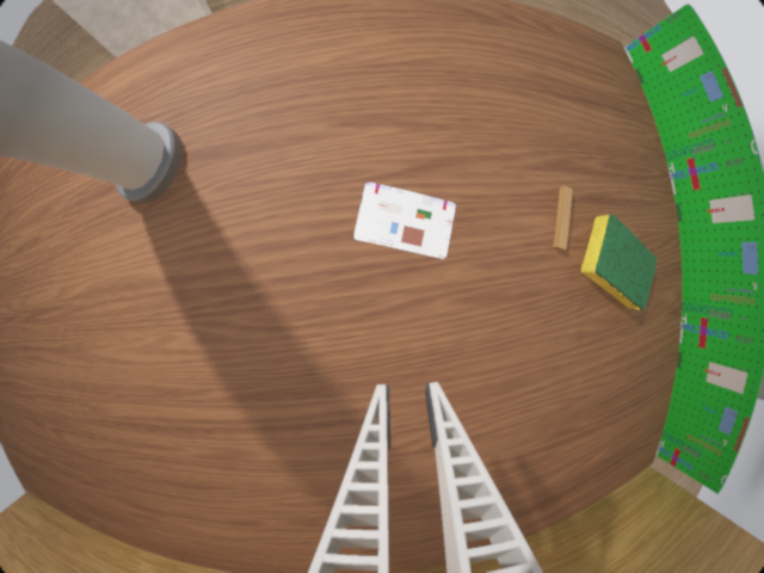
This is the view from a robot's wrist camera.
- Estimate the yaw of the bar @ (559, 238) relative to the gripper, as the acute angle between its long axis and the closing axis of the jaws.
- 76°
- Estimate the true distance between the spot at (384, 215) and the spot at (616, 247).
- 0.261 m
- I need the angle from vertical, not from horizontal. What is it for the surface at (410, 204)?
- 90°
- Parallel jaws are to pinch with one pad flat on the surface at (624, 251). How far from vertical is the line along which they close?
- 0°
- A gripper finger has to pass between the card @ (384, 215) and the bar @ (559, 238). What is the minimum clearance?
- 0.120 m
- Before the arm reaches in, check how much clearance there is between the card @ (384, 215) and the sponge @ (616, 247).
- 0.166 m
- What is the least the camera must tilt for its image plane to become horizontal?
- 6°
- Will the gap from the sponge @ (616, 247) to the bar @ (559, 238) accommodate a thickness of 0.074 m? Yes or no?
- No
